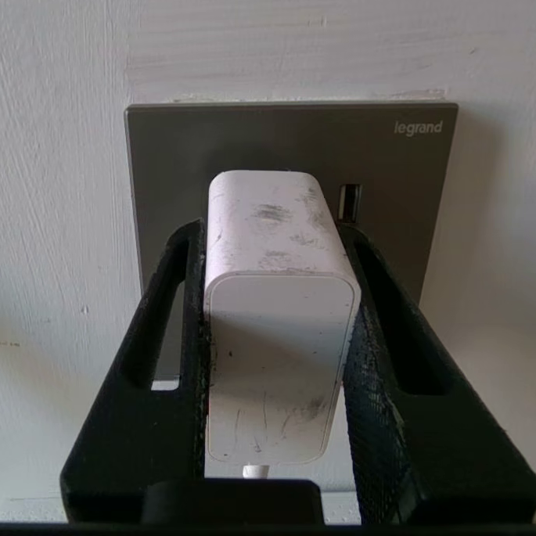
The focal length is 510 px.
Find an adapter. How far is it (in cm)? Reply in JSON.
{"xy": [275, 324], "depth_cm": 9.9}
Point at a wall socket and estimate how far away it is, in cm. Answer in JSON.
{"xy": [286, 140], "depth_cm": 14.3}
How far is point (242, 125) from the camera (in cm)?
14.1
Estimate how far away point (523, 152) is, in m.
0.156
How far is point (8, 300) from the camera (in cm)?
17.2
